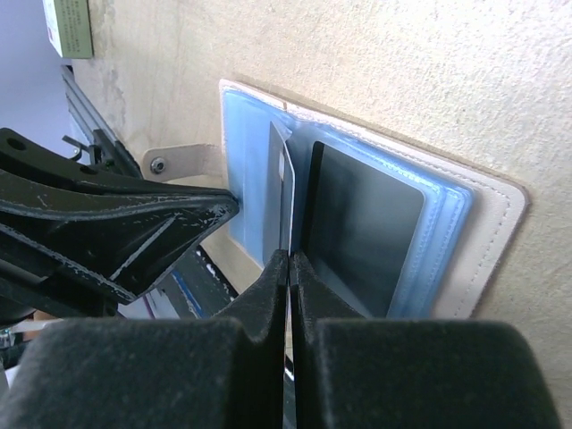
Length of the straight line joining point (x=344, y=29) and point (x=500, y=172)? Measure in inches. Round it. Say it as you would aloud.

three inches

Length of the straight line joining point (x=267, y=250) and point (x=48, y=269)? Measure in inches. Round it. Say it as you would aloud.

four inches

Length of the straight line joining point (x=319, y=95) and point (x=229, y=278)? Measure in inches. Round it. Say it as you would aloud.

six inches

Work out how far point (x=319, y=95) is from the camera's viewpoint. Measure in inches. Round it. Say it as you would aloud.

six inches

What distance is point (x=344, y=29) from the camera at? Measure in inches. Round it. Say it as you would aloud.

five inches

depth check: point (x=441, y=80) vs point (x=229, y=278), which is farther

point (x=229, y=278)

